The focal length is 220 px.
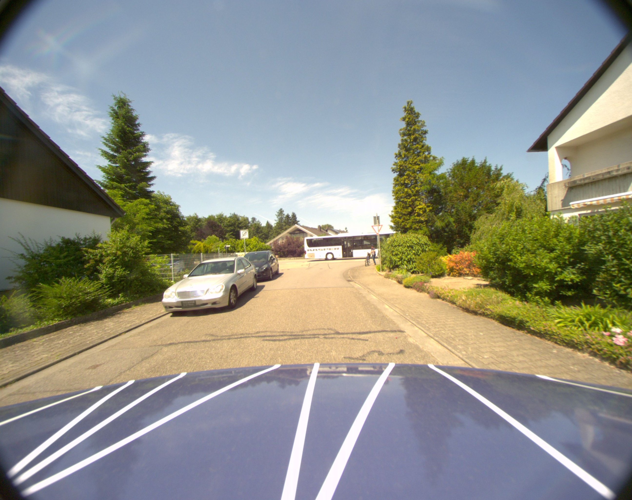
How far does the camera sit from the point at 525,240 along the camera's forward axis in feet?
16.0

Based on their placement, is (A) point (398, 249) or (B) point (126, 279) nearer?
(B) point (126, 279)

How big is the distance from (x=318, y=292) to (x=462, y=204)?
12.9 meters

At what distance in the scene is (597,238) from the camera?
3.74 meters

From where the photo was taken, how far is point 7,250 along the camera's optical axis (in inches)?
247

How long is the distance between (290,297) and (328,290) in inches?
70.4

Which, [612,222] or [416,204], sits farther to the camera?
[416,204]

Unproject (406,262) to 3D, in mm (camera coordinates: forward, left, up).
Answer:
(10062, -4049, -438)

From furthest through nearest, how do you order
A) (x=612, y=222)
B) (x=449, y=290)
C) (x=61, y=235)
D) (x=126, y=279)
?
(x=61, y=235) > (x=126, y=279) > (x=449, y=290) > (x=612, y=222)

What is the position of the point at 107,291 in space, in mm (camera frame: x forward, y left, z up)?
(6720, 6358, -1168)

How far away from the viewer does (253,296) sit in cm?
852

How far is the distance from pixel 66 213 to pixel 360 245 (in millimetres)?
23522

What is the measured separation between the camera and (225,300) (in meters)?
5.70

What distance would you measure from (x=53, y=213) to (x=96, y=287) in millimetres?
3714

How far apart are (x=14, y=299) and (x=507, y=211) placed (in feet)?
60.5

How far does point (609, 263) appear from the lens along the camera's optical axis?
353 cm

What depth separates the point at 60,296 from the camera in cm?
531

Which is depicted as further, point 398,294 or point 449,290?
point 398,294

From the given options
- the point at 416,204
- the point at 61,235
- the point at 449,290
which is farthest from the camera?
the point at 416,204

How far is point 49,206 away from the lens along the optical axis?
720 cm

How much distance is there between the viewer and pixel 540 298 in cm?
422

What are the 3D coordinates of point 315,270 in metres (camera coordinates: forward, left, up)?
(16.39, 0.10, -1.32)

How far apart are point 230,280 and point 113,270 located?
11.7 ft
